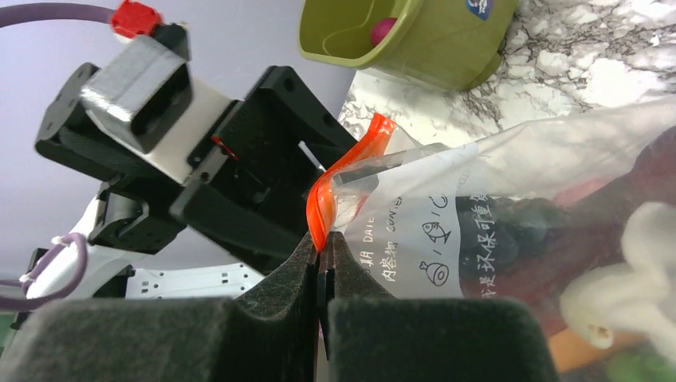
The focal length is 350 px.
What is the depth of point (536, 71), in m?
0.371
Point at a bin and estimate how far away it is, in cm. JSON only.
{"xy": [438, 49], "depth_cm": 35.9}
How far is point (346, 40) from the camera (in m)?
0.545
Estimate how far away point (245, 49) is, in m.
0.622
